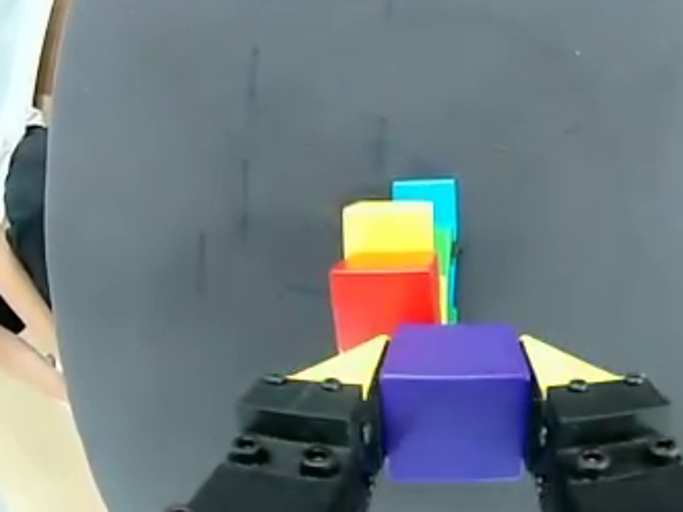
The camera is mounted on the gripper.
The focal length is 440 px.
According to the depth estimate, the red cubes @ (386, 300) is thirteen centimetres from the camera.
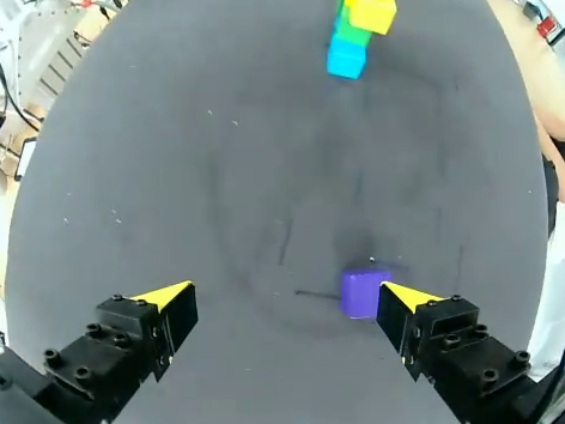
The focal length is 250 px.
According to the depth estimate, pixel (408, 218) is nineteen centimetres from the camera.
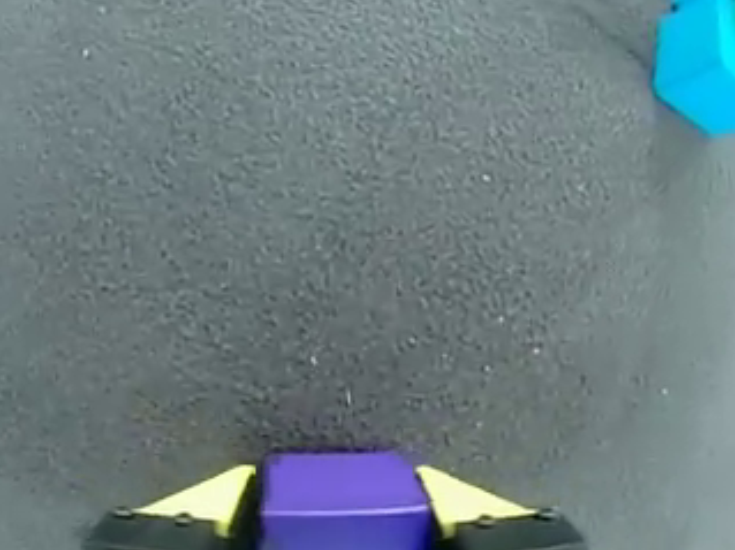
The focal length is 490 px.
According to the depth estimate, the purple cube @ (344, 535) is eight centimetres from the camera.
